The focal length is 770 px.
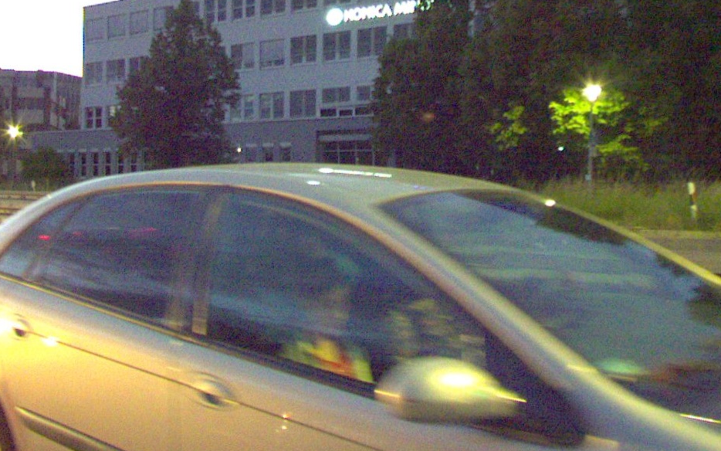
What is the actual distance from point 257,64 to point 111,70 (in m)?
14.8

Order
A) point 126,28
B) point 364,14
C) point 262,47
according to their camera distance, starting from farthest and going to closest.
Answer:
1. point 126,28
2. point 262,47
3. point 364,14

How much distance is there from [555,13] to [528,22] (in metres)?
1.01

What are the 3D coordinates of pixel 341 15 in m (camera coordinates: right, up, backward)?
(-1.33, 13.63, -50.80)

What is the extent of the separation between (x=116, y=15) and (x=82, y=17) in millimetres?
4002

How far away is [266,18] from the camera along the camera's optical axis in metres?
53.7

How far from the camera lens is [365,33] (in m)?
50.3

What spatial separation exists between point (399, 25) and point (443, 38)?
14903 mm

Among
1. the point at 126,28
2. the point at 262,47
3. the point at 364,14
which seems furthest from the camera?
the point at 126,28

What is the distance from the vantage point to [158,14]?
58.3 metres

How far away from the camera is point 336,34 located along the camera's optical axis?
51.1 metres

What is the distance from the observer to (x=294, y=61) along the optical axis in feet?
177

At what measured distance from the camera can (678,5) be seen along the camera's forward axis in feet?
96.9

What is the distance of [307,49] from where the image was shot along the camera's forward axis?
171ft

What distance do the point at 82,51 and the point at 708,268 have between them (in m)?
66.0

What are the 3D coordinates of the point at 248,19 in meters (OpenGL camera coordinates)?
(-9.08, 16.33, -61.24)

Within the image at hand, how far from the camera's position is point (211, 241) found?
3544 millimetres

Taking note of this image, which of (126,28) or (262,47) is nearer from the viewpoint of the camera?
(262,47)

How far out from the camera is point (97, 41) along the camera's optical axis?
202 feet

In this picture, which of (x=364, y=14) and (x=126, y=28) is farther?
(x=126, y=28)

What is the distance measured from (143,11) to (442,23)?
32835 mm

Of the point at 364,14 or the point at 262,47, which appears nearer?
the point at 364,14

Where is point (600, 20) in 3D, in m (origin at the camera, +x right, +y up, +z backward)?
(8.45, 7.19, -28.73)
